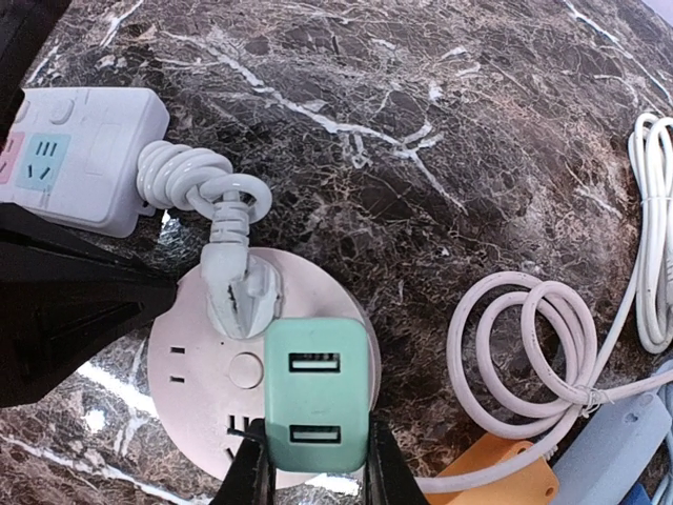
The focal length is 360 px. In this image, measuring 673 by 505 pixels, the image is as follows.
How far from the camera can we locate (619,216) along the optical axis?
0.194 metres

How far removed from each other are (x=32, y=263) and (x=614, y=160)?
331 mm

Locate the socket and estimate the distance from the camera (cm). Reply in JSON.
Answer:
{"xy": [195, 383], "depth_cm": 13.9}

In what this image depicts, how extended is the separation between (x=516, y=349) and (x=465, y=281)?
0.051 meters

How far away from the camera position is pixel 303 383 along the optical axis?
0.081 meters

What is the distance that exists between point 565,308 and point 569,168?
0.319 feet

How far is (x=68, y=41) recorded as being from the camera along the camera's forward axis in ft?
0.652

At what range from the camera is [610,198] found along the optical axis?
19.6 cm

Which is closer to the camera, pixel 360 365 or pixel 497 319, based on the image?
pixel 360 365

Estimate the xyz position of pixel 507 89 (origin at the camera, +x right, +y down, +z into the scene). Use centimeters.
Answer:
(12.1, -10.9, 20.4)

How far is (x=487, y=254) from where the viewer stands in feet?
0.607

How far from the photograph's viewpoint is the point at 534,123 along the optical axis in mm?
201

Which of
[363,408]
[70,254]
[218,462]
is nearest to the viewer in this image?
[363,408]

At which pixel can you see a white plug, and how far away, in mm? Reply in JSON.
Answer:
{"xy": [237, 289], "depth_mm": 121}

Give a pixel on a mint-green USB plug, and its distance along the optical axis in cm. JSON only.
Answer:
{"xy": [315, 406], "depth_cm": 7.9}

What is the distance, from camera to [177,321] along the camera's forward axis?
0.469 ft

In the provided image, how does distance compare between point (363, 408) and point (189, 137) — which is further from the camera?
point (189, 137)

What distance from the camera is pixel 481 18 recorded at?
0.214 metres

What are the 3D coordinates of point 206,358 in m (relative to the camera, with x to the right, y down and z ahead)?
(-0.050, 0.044, 0.141)

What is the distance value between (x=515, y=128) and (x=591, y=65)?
127mm
